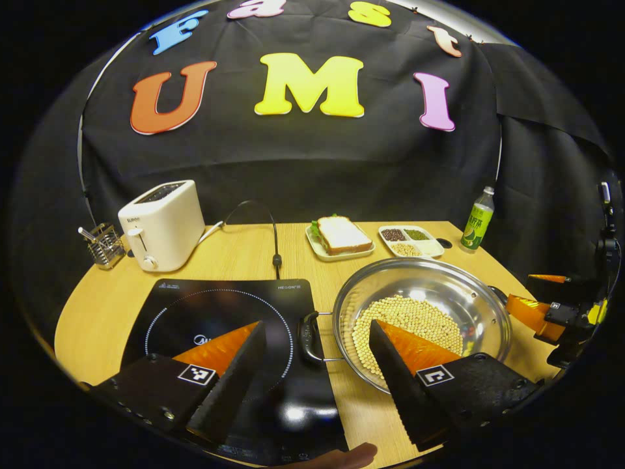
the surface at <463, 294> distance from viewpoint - 26.6 centimeters.
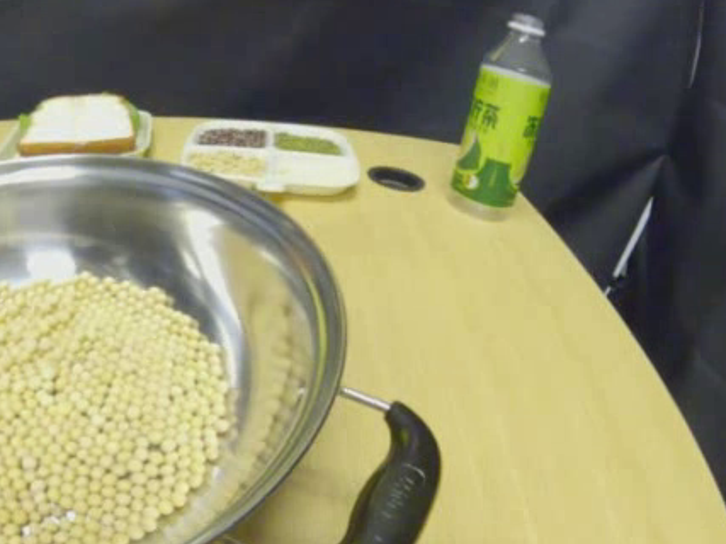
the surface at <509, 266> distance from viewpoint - 41.4 centimeters.
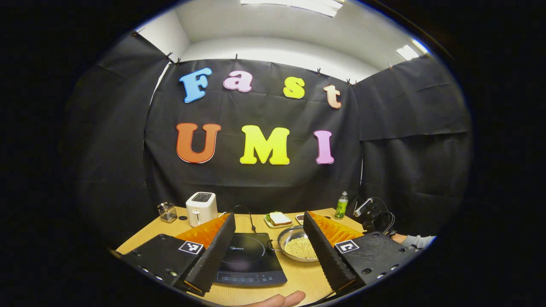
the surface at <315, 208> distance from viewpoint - 94.2 centimeters.
